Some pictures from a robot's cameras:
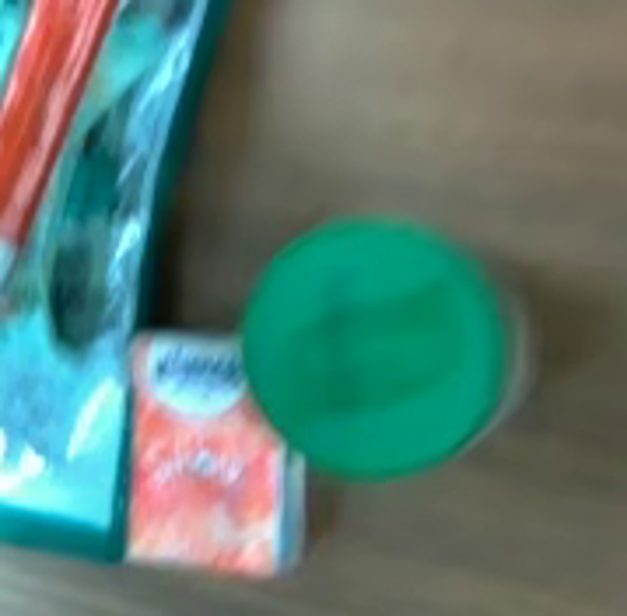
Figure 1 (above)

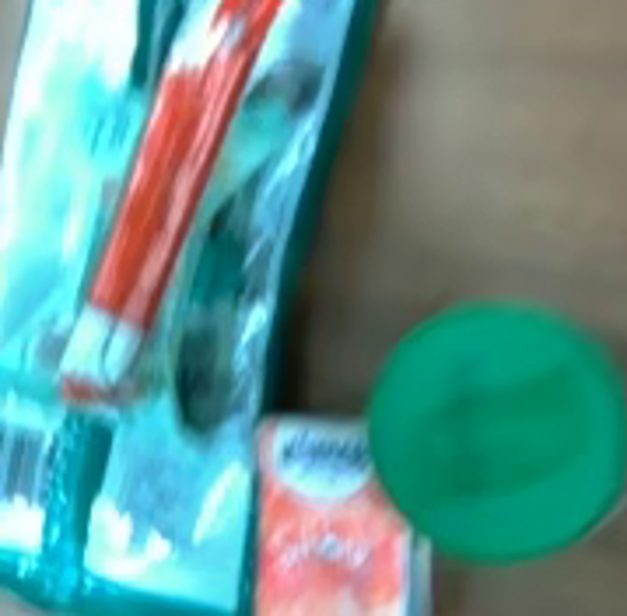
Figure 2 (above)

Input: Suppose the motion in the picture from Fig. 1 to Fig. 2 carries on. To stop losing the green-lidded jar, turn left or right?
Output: right
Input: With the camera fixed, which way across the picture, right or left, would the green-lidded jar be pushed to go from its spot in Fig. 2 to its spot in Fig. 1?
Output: left
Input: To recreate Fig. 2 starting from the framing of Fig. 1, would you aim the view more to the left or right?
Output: left
